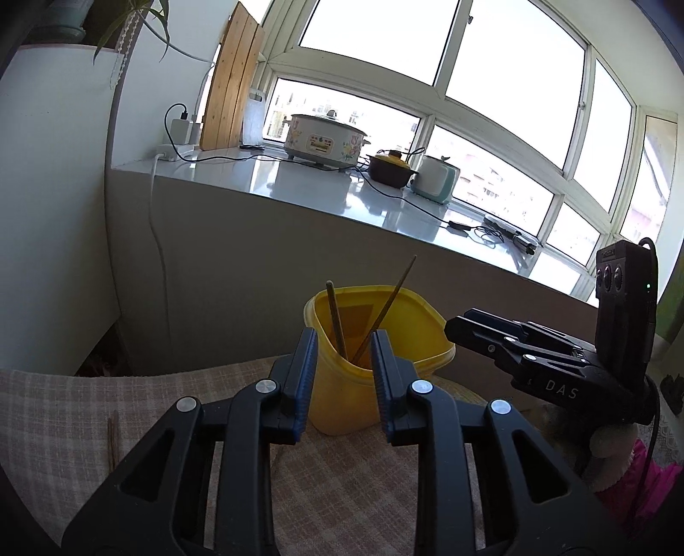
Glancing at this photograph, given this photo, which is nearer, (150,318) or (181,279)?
(181,279)

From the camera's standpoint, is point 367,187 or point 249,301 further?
point 367,187

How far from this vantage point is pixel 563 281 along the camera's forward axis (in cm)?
52.8

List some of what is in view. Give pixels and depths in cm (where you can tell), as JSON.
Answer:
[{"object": "checked cloth", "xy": [64, 411]}, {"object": "yellow tub", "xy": [345, 395], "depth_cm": 20.5}]

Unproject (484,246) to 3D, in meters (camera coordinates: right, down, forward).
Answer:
(0.300, -0.052, 0.496)

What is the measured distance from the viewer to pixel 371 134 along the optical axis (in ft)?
3.249

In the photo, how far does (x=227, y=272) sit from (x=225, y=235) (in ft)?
0.190

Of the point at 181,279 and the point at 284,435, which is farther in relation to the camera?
the point at 181,279

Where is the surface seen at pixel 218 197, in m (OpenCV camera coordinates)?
(-0.171, -0.101, 0.325)

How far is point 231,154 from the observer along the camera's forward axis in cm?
60.9

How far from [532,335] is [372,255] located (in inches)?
9.47

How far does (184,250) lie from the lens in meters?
0.354

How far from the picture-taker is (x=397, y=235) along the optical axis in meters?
0.359

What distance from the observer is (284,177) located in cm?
48.5

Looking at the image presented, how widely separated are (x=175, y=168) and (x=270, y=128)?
738 mm

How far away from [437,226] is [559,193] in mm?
1213

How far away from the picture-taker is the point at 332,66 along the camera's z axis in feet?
2.627

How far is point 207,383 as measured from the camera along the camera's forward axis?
0.264 m
